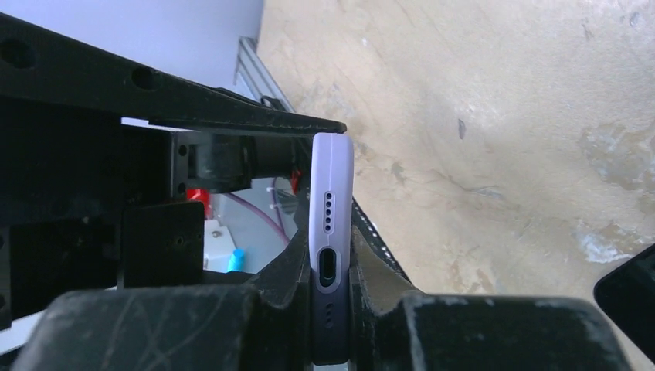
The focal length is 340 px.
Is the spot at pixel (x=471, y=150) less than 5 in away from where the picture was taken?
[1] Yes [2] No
2
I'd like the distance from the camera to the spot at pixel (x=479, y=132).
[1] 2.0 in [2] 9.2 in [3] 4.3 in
2
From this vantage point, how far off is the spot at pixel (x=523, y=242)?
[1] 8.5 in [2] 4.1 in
1
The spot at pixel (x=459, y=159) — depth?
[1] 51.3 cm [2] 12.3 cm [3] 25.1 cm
3
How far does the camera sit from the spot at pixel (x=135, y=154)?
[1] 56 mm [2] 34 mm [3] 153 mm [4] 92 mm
3
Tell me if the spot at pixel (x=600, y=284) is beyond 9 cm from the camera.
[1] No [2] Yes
2
